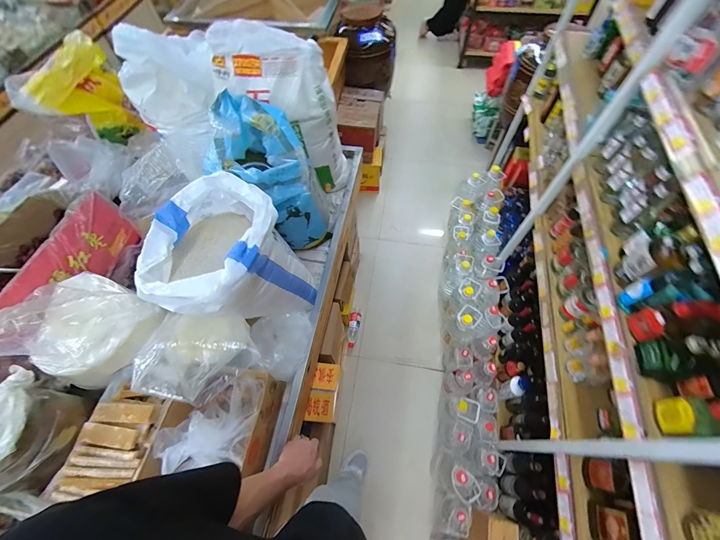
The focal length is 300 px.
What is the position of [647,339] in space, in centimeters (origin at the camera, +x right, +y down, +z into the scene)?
(66.5, 16.1, 70.2)

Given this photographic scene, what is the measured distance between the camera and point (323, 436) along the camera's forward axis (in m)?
1.230

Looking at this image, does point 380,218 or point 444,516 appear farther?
point 380,218

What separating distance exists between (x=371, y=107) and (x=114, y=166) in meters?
1.516

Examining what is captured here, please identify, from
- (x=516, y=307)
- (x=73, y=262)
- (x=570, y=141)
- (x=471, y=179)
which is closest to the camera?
(x=73, y=262)

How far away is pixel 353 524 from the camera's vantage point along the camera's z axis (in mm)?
596

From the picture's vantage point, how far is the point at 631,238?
82.6 centimetres

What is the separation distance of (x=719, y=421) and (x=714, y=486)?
0.775ft

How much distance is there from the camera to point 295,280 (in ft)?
2.851

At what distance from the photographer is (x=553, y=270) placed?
1.163m

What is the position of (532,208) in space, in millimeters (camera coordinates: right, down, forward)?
(769, -273, 1351)

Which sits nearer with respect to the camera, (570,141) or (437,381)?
(570,141)

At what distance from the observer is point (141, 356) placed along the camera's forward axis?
598 mm

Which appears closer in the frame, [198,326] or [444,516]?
[198,326]

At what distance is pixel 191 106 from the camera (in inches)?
36.78

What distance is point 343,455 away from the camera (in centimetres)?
148.5

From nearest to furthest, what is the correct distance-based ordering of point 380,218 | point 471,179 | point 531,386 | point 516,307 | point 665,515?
point 665,515 < point 531,386 < point 516,307 < point 471,179 < point 380,218

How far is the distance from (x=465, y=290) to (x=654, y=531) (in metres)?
0.983

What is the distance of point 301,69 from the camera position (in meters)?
0.882

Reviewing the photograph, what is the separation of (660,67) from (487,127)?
1871 millimetres

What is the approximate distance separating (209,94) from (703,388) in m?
1.455

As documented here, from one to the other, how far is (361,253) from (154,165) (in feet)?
3.987

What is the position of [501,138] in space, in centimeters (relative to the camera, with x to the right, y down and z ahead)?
(100.9, -94.1, 216.9)
